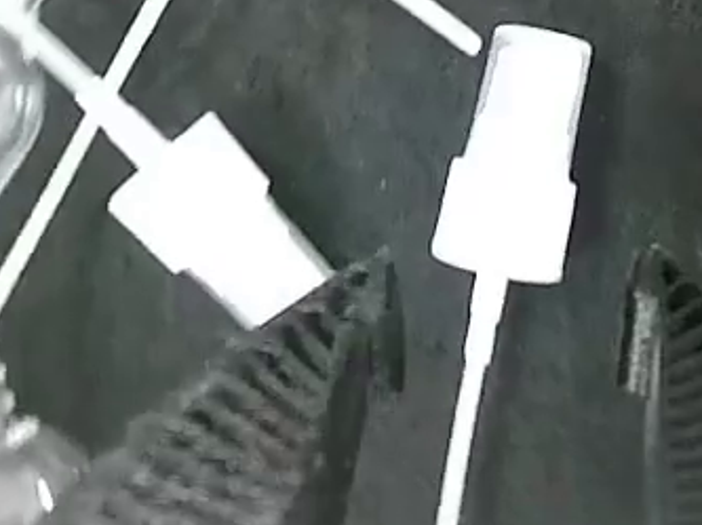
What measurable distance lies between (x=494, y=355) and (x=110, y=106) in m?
0.085

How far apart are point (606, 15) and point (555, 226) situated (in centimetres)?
4.2

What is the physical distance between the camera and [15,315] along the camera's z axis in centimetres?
20.8

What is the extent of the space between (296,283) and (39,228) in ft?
0.190

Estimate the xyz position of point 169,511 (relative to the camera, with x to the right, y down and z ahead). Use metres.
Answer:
(-0.017, 0.023, 0.097)

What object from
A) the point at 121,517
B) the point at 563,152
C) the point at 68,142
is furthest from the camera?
the point at 68,142

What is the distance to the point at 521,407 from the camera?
0.185 meters

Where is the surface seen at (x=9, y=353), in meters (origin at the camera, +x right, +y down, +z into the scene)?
(-0.069, 0.018, 0.209)

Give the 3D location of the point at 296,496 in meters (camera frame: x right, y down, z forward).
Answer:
(-0.005, 0.023, 0.099)

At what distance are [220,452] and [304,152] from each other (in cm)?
9.5

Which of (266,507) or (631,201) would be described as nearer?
(266,507)

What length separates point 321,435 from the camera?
0.107 meters

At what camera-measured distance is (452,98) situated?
181mm

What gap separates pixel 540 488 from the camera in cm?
18.6

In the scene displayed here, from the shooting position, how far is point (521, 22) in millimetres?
176

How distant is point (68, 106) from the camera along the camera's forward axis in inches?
7.86

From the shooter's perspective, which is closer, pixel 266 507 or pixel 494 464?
pixel 266 507

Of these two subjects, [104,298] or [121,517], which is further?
[104,298]

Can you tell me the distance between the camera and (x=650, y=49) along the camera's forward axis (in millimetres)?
170

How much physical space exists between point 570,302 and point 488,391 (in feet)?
0.077

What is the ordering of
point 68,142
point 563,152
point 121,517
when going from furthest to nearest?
point 68,142
point 563,152
point 121,517

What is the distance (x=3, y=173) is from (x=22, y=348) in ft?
0.125

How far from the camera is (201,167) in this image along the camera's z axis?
0.174 meters
